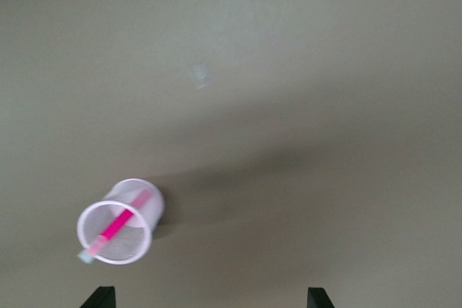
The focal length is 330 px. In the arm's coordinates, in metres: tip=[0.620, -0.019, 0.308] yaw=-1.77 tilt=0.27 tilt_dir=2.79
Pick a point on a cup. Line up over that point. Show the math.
Cup: at (129, 257)
Spot straight below the gripper: (235, 138)
Gap right in the picture ≈ -0.137 m
Gap up in the picture ≈ -0.133 m
Picture right, in the arm's axes = (cos(yaw), sin(yaw)) = (cos(-1.77), sin(-1.77)) = (-0.198, -0.980)
Picture up, in the arm's axes = (-sin(yaw), cos(yaw)) = (0.980, -0.198)
Move = gap right × picture right + gap up × picture up = -0.137 × (-0.198, -0.980) + (-0.133) × (0.980, -0.198) = (-0.103, 0.161) m
Goal = tip + move = (0.620, -0.019) + (-0.103, 0.161) = (0.517, 0.142) m
Length of the move = √((-0.103)² + 0.161²) = 0.191 m
Already lined up (within 0.02 m)? 0.191 ≥ 0.02, so no
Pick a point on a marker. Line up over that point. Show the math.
Marker: at (118, 223)
Spot straight below the gripper: (235, 138)
Gap right in the picture ≈ -0.156 m
Gap up in the picture ≈ -0.097 m
Picture right, in the arm's axes = (cos(yaw), sin(yaw)) = (cos(-1.77), sin(-1.77)) = (-0.198, -0.980)
Picture up, in the arm's axes = (-sin(yaw), cos(yaw)) = (0.980, -0.198)
Move = gap right × picture right + gap up × picture up = -0.156 × (-0.198, -0.980) + (-0.097) × (0.980, -0.198) = (-0.064, 0.172) m
Goal = tip + move = (0.620, -0.019) + (-0.064, 0.172) = (0.556, 0.153) m
Length of the move = √((-0.064)² + 0.172²) = 0.184 m
Already lined up (within 0.02 m)? 0.184 ≥ 0.02, so no
